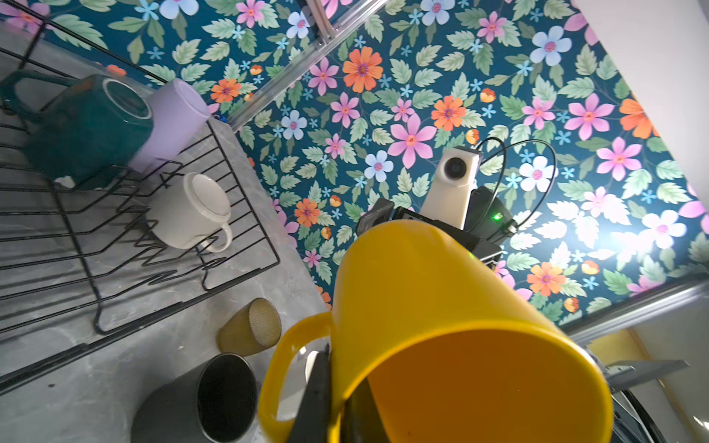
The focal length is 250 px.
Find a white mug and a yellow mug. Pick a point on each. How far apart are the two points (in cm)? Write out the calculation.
White mug: pixel (190, 209), depth ~ 33.6 cm
Yellow mug: pixel (473, 371), depth ~ 11.5 cm
Offset across the image ~ 27.8 cm
Depth offset = 33.6 - 11.5 = 22.1 cm
Total distance = sqrt(offset across the image**2 + depth offset**2) = sqrt(27.8**2 + 22.1**2) = 35.5 cm
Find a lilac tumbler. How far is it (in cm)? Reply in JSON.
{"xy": [180, 113], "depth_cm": 34.8}
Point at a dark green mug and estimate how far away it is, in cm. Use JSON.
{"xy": [94, 122], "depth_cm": 25.3}
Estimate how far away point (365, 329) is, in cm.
7.6
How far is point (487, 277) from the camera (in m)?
0.082
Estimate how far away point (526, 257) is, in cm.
68.5
